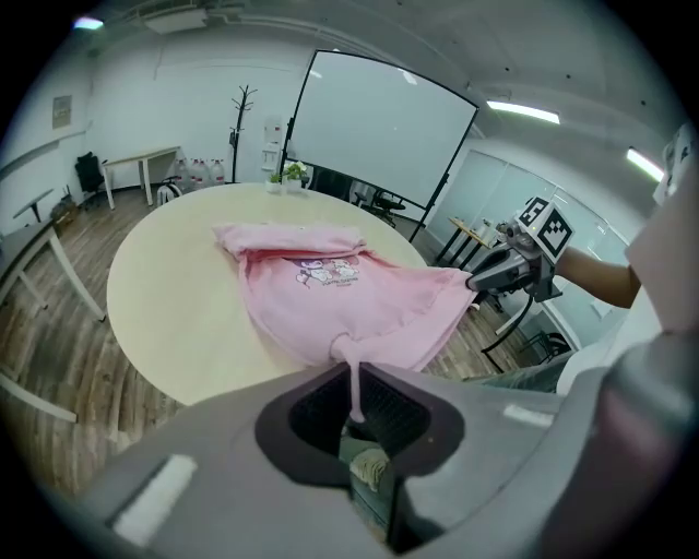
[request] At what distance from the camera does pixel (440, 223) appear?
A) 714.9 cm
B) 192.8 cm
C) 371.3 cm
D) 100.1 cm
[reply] C
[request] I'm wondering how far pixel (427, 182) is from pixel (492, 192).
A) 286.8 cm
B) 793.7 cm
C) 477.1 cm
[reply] A
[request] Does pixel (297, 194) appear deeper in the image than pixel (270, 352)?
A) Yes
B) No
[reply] A
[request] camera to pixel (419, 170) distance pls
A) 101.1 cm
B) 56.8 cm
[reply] A
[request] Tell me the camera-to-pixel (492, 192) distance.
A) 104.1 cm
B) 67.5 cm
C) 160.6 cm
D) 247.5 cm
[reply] D
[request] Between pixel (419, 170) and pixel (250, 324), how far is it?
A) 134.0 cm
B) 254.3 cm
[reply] A
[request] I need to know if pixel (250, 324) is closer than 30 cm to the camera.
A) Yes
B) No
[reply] A
